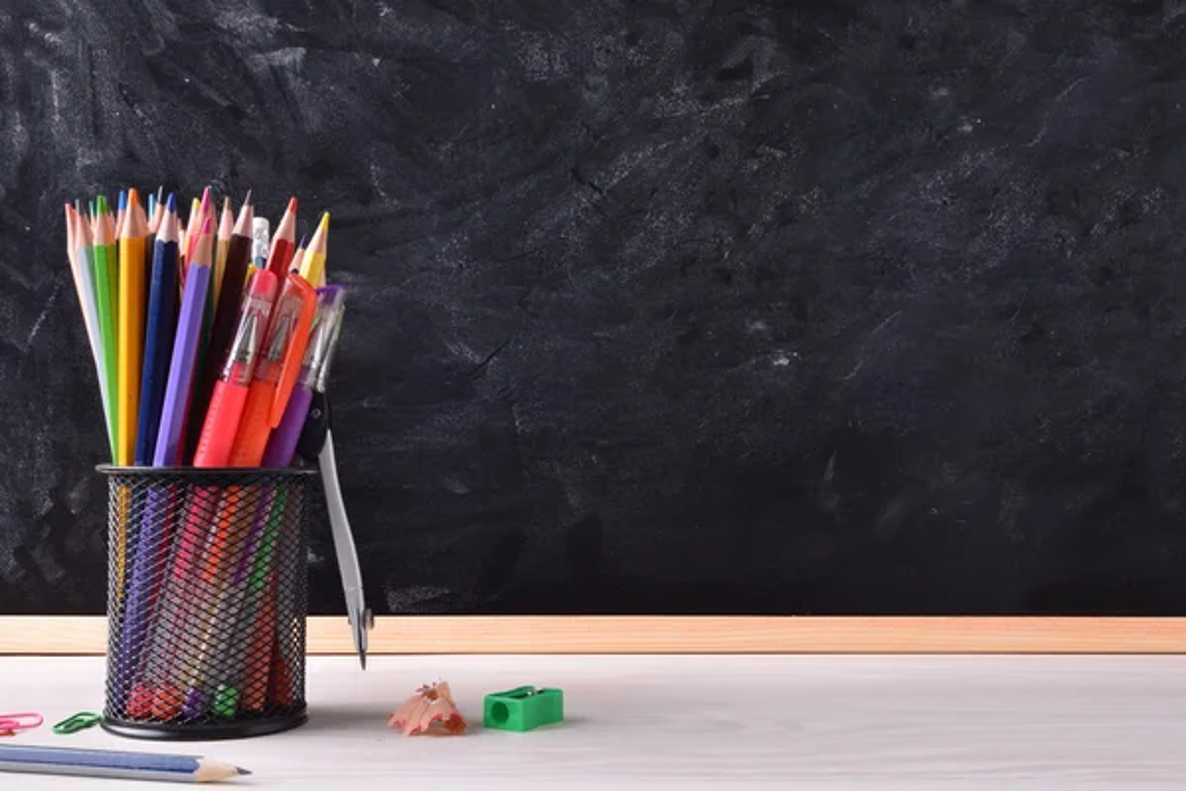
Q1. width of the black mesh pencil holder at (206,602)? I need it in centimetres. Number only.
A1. 7.0

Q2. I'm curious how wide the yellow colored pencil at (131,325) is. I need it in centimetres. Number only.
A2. 0.8

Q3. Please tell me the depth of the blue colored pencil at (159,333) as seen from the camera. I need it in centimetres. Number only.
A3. 74.4

